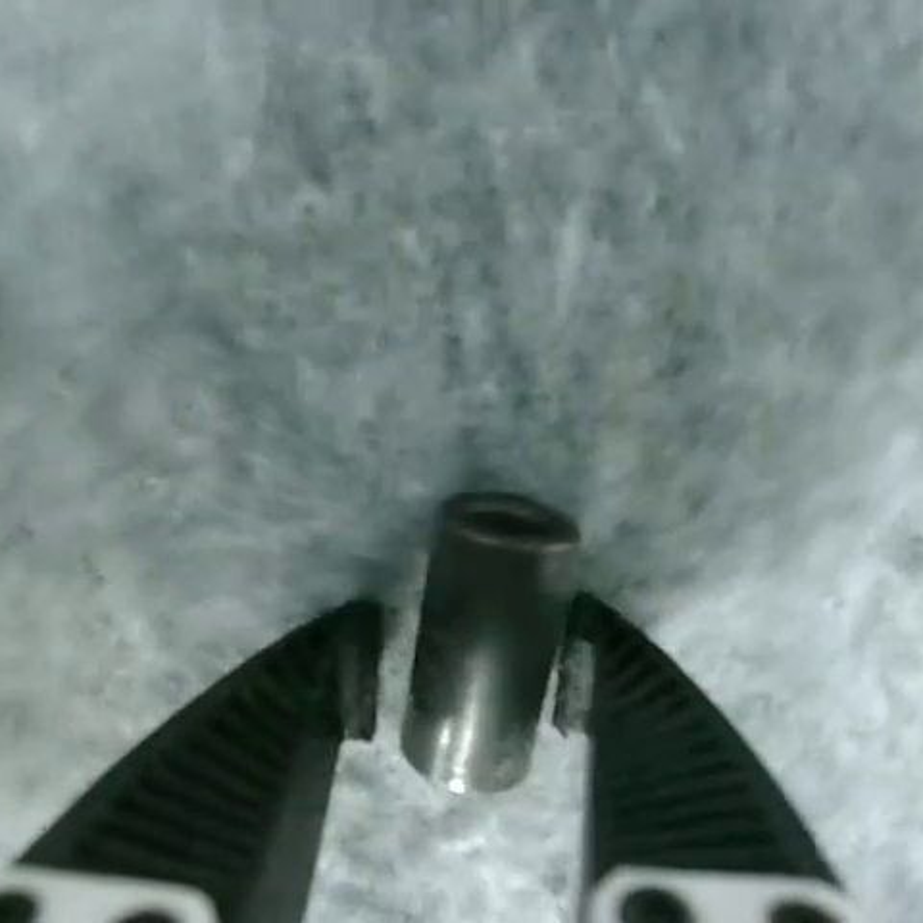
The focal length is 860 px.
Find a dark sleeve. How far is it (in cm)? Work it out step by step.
Location: (483, 645)
Edge pixels: (462, 791), (515, 494)
Size in pixels = sqrt((515 - 462)^2 + (791 - 494)^2) = 302 px
Real size ≈ 3.6 cm
Distance from the camera = focal length * real size / size in pixels = 860 * 3.6 / 302 = 10.3 cm
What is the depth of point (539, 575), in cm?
9.6
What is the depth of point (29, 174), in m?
0.093
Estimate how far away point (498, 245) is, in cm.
10.1
